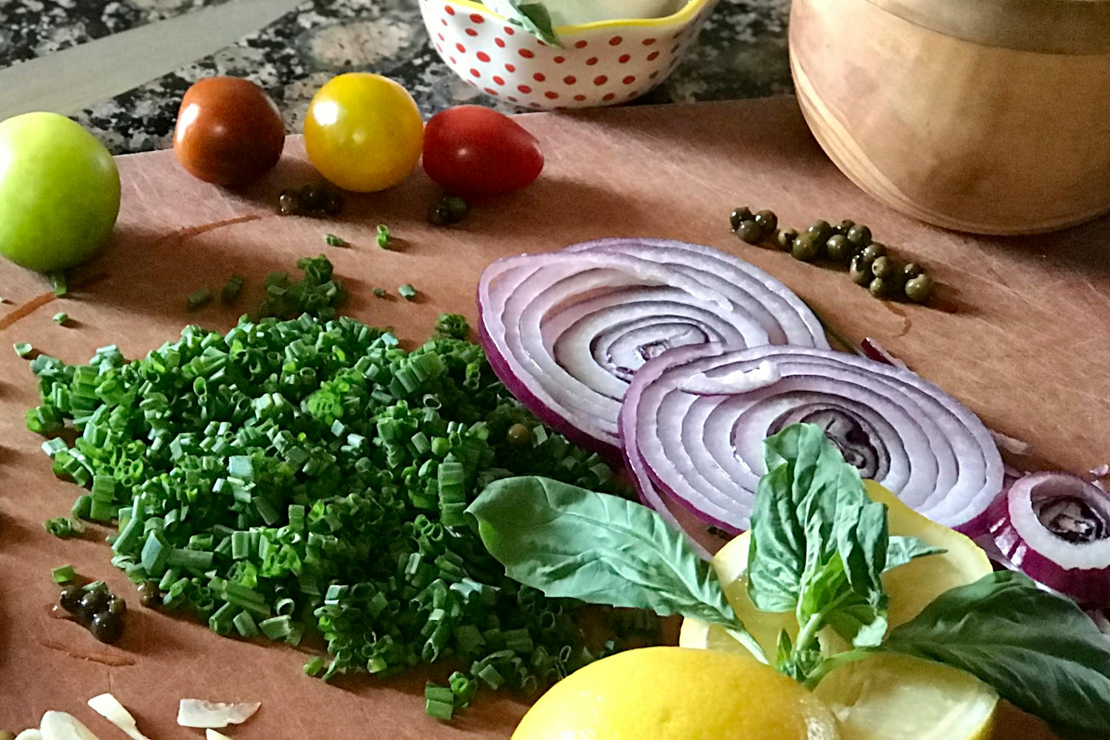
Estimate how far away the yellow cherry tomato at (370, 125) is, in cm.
50.5
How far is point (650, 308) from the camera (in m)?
0.471
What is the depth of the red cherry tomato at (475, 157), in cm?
50.8
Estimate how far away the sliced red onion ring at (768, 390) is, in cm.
43.6
